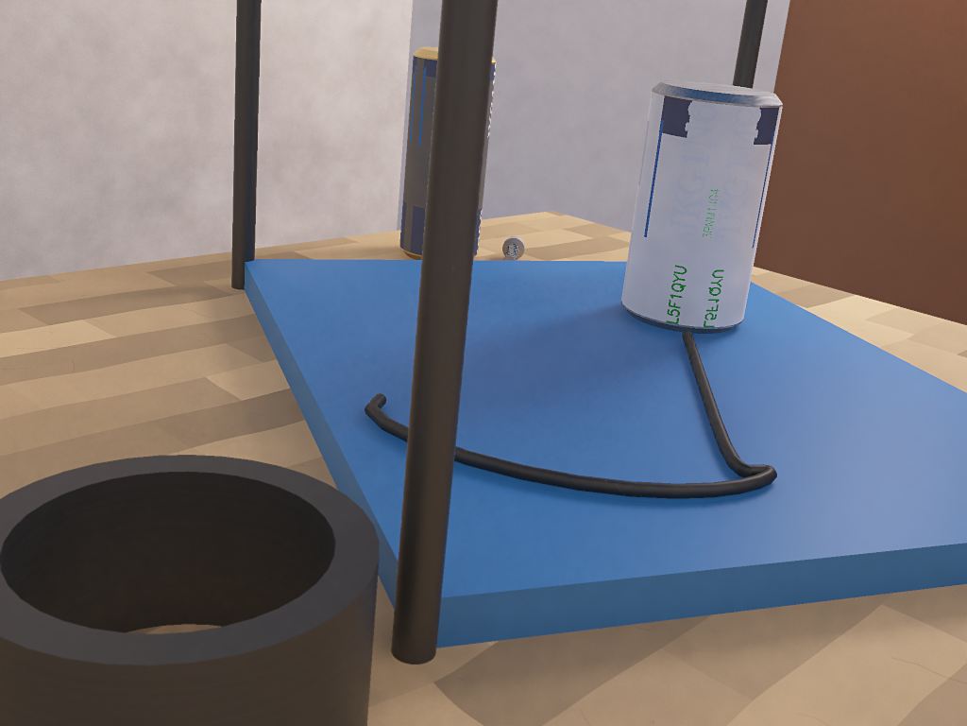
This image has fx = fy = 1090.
the spot at (945, 698) camera distance	31.0cm
nearer to lens (the bolt near (513, 249) / the spot at (584, 396))	the spot at (584, 396)
greater camera distance (the spot at (406, 542), the can near (700, 204))	the can near (700, 204)
the spot at (892, 606) z distance from camera	35.6cm
depth at the spot at (721, 209)	54.0cm
point-to-point distance the spot at (721, 209)–the can near (700, 204)	1.1cm
farther item, the spot at (339, 423) vs the spot at (493, 326)	the spot at (493, 326)
